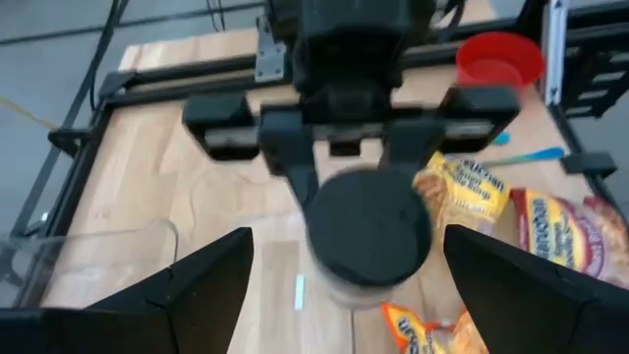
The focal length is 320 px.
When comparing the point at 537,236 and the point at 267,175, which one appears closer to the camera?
the point at 537,236

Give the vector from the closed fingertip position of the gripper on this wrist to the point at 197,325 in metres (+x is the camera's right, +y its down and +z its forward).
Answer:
(-0.037, 0.013, -0.040)

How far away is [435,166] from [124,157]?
0.482 m

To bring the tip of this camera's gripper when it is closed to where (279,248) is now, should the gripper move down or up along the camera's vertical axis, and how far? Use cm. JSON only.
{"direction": "down", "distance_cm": 6.9}

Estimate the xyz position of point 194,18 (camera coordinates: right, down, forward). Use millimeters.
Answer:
(-844, -1108, 2164)

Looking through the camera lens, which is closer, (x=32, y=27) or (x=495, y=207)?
(x=495, y=207)

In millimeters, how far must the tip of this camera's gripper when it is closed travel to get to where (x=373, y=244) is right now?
11

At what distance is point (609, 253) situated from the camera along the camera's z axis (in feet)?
1.041

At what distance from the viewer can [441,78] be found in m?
0.516

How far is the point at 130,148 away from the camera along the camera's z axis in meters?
0.530

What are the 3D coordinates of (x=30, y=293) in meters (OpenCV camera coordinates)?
(-0.369, 0.146, 0.406)

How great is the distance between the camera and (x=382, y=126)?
186mm

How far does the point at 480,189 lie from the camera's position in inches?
14.34

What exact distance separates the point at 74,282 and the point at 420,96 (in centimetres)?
56.4

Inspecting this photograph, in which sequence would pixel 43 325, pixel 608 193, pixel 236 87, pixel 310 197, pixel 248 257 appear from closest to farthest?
pixel 43 325
pixel 248 257
pixel 310 197
pixel 608 193
pixel 236 87

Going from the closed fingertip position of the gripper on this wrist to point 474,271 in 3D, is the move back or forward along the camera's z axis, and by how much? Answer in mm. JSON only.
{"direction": "back", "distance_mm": 20}

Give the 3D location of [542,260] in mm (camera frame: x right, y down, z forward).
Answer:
(55, 19, 77)

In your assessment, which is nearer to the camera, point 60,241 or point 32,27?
point 60,241

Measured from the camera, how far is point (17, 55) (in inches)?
87.73

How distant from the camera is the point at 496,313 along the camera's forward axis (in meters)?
0.080

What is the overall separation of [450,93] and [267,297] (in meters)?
0.310

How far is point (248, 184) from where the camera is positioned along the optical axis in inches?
18.30

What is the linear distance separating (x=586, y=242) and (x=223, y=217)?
16.74 inches

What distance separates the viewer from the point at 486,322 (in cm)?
8.5

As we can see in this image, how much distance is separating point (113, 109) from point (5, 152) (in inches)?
70.86

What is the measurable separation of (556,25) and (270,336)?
0.563 m

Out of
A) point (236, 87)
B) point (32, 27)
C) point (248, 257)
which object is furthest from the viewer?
point (32, 27)
